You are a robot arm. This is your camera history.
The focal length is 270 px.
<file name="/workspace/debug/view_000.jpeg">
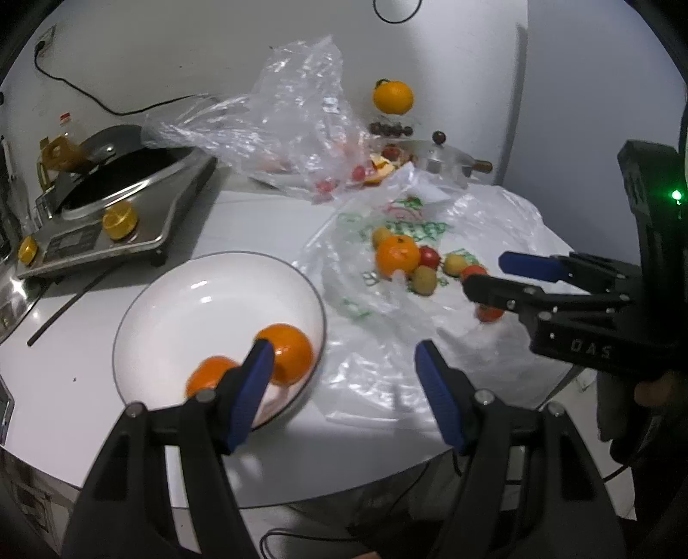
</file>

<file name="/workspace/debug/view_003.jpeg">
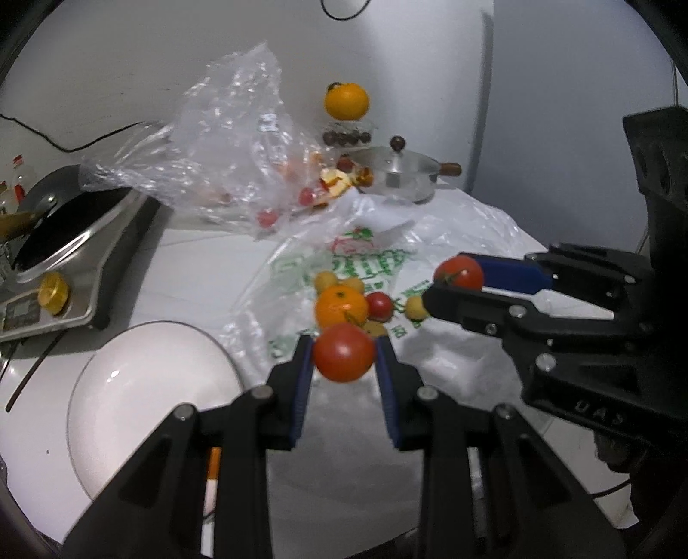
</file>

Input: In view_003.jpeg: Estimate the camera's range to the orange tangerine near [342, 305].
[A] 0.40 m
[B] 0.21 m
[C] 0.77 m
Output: [B]
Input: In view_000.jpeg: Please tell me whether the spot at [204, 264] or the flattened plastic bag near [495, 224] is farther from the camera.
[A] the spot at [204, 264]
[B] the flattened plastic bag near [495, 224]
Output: [B]
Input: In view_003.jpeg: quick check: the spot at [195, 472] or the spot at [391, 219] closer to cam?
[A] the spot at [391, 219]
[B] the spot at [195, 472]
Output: [B]
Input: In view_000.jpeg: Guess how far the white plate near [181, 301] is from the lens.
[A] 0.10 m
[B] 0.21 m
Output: [B]
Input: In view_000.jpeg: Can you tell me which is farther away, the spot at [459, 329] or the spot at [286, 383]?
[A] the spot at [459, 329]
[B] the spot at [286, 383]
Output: [A]
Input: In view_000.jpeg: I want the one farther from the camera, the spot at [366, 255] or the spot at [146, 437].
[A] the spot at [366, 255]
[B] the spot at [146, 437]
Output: [A]
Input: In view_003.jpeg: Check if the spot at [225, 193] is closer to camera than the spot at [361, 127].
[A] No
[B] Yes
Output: [B]
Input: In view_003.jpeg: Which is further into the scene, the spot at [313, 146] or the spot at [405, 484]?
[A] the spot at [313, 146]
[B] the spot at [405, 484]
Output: [A]
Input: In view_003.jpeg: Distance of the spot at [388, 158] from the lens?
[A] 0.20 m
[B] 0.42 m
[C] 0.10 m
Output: [B]
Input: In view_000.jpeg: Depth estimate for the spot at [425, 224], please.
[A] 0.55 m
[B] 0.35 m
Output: [B]
